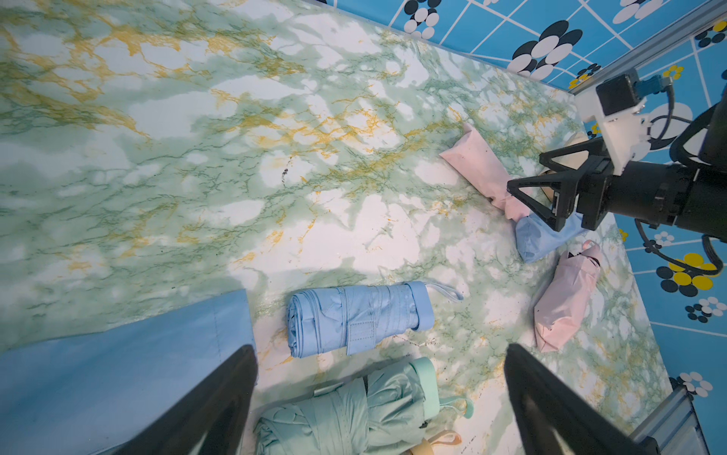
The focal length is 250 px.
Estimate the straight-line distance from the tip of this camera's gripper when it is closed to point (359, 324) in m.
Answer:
0.165

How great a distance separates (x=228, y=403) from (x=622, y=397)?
70.6cm

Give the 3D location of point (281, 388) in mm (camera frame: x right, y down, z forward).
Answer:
(-90, 158, 245)

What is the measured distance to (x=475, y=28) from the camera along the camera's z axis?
0.515 m

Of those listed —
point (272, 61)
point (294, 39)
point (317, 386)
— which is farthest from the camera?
point (294, 39)

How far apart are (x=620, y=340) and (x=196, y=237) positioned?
0.768m

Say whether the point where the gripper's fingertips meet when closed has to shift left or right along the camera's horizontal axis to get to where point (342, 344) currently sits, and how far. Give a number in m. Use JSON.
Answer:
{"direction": "left", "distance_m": 0.032}

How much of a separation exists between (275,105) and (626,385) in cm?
77.9

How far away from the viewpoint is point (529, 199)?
1.073 feet

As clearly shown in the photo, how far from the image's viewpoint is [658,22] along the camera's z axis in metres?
0.597

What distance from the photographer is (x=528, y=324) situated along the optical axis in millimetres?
417

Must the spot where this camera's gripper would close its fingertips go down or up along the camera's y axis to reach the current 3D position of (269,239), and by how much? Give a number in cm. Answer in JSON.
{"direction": "up", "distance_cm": 2.5}

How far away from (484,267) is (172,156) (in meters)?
0.426

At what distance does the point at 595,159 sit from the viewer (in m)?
0.307

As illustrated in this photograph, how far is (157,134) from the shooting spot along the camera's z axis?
9.86 inches

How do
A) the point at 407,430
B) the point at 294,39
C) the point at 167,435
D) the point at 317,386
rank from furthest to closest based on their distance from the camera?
the point at 294,39 > the point at 317,386 > the point at 407,430 > the point at 167,435

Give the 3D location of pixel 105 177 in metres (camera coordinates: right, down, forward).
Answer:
(-0.240, -0.030, 0.225)

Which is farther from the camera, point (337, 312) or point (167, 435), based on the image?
point (337, 312)

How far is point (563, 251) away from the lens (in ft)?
1.694

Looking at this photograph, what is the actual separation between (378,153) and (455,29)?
33.8cm

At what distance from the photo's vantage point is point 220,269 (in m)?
0.246

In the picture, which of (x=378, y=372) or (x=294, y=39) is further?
(x=294, y=39)

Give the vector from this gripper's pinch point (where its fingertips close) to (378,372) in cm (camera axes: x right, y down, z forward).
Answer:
(0.3, 10.5, 17.1)

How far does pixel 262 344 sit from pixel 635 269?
0.867 m

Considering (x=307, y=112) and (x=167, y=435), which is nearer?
(x=167, y=435)

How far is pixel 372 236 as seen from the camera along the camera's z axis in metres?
0.329

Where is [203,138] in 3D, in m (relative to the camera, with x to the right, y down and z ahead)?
(-0.182, -0.075, 0.269)
